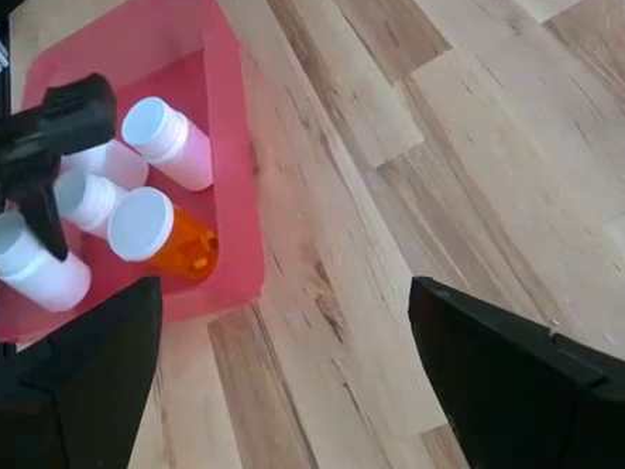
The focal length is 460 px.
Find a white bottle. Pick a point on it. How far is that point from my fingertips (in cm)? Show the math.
Where the fingertips would meet: at (293, 294), depth ≈ 10.9 cm
White bottle: at (161, 134), depth ≈ 29.1 cm
Ahead = object depth − fingertip depth = 29.1 − 10.9 = 18.2 cm
Right of the fingertips ≈ -6.6 cm
Down from the fingertips ≈ -7.0 cm
Distance = √(ahead² + right² + down²) = √(18.2² + (-6.6)² + (-7.0)²) = 20.6 cm
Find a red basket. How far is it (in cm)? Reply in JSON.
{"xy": [161, 44], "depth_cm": 39.8}
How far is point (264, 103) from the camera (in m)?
0.35
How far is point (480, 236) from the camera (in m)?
0.24
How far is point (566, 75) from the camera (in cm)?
24.9
